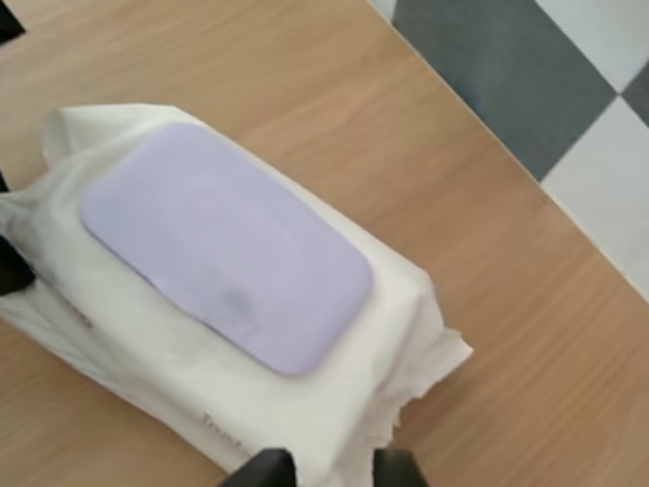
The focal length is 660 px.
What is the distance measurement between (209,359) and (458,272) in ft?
0.567

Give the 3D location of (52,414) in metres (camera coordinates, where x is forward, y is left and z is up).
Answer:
(0.316, 0.124, -0.079)

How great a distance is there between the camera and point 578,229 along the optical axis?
0.413m

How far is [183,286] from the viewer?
0.881ft

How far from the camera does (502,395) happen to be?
0.352 meters

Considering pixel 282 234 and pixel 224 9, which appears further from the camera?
pixel 224 9

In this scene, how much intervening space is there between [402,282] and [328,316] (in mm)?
39

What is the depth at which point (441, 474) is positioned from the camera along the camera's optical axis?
329 millimetres

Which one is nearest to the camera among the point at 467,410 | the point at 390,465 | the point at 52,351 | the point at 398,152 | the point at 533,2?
the point at 390,465

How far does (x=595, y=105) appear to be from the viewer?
37.0 centimetres

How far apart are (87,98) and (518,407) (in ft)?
0.974

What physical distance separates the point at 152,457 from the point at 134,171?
5.19 inches

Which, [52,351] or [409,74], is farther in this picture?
[409,74]

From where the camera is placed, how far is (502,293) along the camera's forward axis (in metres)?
0.382

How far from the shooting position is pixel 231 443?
0.897 feet

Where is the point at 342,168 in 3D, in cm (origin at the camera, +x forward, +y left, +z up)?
(40.4, -1.2, 4.5)

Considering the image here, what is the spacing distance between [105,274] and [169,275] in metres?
0.026

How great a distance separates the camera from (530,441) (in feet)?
1.125

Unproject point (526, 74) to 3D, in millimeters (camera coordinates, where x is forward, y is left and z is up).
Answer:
(401, -124, 104)

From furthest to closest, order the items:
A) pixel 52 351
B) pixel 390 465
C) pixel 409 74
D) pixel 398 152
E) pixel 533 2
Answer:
pixel 409 74, pixel 398 152, pixel 533 2, pixel 52 351, pixel 390 465

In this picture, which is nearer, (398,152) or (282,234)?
(282,234)

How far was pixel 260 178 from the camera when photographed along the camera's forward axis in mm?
293

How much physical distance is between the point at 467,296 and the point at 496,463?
96 mm
